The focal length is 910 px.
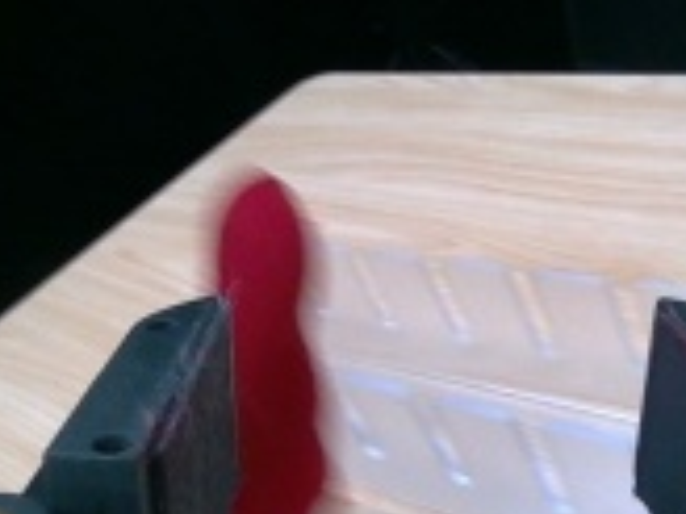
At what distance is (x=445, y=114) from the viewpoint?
1.943 feet

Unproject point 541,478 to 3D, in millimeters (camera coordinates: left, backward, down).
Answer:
(-61, -270, 68)

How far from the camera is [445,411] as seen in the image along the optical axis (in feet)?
0.91

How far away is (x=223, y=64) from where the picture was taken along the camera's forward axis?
3.788 ft

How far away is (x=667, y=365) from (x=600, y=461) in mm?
161

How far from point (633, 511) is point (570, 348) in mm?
83

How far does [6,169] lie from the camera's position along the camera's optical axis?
98.5cm

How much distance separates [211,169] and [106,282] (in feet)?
0.41

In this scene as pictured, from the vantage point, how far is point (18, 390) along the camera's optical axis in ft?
1.66

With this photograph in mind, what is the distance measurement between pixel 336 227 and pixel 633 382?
0.802ft

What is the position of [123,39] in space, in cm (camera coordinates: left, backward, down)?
(24.6, -105.6, -24.3)

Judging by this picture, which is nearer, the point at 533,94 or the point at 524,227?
the point at 524,227

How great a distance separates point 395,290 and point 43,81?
0.74 metres

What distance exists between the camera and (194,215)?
1.979ft

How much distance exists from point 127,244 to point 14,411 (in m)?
0.15

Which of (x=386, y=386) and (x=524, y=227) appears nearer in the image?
(x=386, y=386)

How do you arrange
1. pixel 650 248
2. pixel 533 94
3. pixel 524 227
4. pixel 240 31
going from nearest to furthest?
pixel 650 248 < pixel 524 227 < pixel 533 94 < pixel 240 31

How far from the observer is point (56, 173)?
3.363 feet

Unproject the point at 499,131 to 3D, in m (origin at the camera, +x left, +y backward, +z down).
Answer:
(-0.094, -0.550, -0.074)

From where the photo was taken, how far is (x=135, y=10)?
106.1 cm

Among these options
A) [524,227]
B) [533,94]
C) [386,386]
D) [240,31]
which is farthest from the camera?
[240,31]

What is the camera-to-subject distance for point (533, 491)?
276 millimetres
